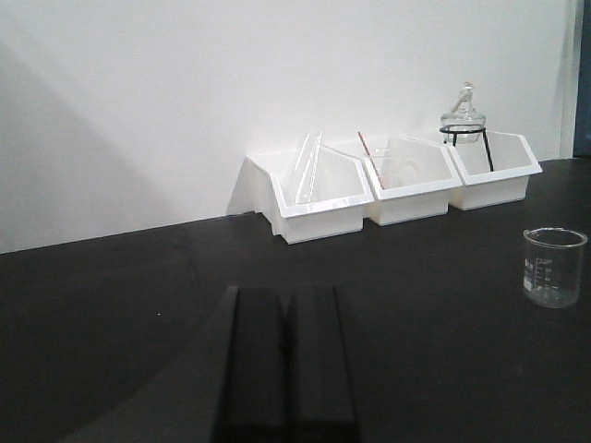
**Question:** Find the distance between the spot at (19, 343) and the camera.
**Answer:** Somewhere near 500 mm.

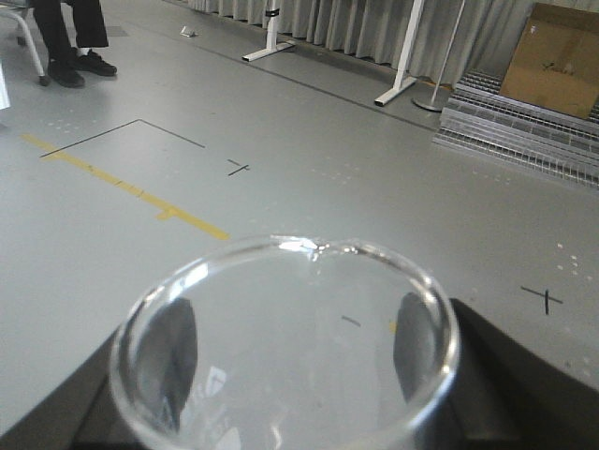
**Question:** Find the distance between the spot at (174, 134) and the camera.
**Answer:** Somewhere near 2282 mm.

